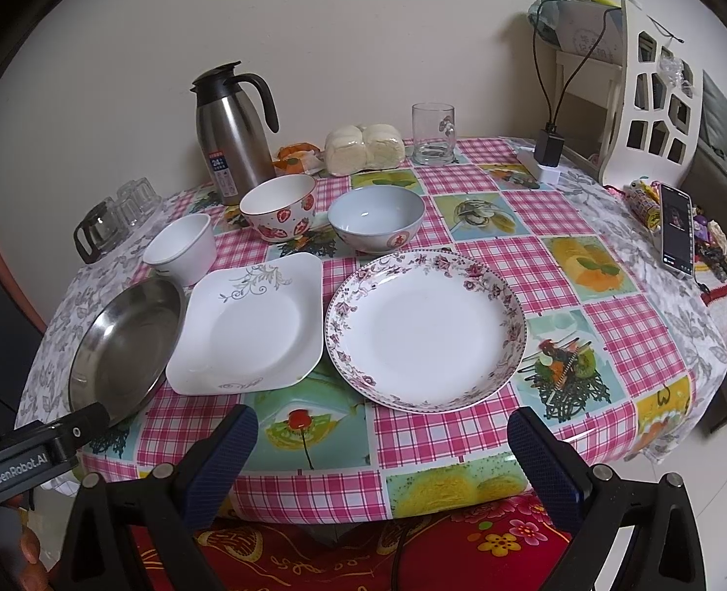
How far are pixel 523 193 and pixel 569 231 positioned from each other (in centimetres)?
11.3

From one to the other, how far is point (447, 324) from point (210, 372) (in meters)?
0.237

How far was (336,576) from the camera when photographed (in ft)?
0.541

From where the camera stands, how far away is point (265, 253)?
402 millimetres

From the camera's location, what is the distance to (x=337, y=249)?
0.382 m

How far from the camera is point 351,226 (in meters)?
0.370

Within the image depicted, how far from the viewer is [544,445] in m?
0.070

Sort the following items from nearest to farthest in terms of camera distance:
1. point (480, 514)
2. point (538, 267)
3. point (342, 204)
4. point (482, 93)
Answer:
point (480, 514)
point (538, 267)
point (342, 204)
point (482, 93)

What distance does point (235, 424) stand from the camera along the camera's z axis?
0.286 feet

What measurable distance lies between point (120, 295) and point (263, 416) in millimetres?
324

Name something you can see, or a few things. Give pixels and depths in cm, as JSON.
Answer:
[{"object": "tabletop", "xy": [424, 443], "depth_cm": 20.5}, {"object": "square plate", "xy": [250, 328], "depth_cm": 30.3}]

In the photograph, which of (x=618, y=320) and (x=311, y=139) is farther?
(x=311, y=139)

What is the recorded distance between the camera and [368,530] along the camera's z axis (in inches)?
8.80

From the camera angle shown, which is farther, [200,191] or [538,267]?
[200,191]

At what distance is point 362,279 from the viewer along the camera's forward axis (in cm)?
30.7

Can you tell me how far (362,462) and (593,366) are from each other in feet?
0.762

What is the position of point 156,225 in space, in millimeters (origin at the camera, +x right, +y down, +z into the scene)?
(-474, -169, 560)

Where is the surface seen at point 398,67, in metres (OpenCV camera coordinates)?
(0.071, -0.523, 0.540)
